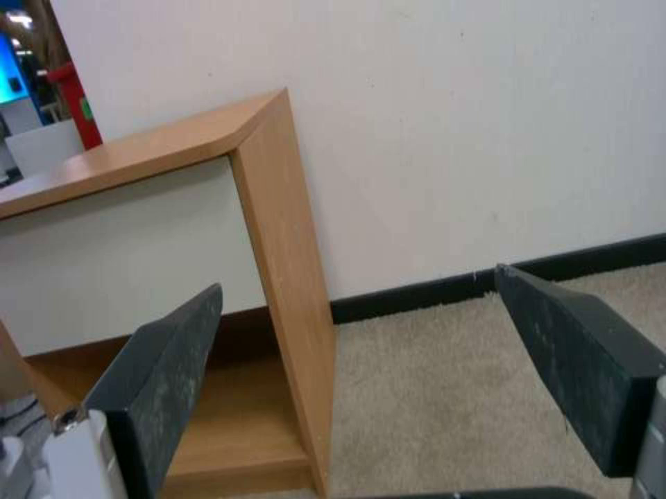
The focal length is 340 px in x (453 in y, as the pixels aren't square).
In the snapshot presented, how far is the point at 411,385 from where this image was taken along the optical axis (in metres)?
0.67

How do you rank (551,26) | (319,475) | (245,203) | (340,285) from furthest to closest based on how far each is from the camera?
(340,285) → (551,26) → (319,475) → (245,203)

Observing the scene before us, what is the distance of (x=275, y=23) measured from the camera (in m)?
0.65

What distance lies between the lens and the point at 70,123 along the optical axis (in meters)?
0.96

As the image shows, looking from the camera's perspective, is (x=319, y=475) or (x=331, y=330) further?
(x=331, y=330)

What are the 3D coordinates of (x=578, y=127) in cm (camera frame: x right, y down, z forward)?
(51.3, -19.6, 70.1)

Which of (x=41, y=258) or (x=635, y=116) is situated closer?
(x=41, y=258)

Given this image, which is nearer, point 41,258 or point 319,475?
point 41,258

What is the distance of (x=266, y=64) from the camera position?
2.204ft

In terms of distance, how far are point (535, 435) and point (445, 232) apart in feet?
1.19

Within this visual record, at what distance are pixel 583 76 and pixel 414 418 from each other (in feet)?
1.99

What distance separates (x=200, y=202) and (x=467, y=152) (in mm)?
567

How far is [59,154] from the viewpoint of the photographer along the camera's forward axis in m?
0.97

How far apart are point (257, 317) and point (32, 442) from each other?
0.55 metres

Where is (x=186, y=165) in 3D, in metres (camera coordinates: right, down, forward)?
(-0.161, -0.071, 0.371)

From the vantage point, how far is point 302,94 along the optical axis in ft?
2.26

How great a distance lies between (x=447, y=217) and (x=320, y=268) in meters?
0.30

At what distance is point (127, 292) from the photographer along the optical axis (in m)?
0.45

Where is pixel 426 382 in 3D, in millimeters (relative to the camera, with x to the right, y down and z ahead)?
(184, 194, 667)

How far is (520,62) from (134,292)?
742 mm

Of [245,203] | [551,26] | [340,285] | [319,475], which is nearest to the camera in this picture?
[245,203]

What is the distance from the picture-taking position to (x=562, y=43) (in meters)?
0.65

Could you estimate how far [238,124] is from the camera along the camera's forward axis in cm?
40.3
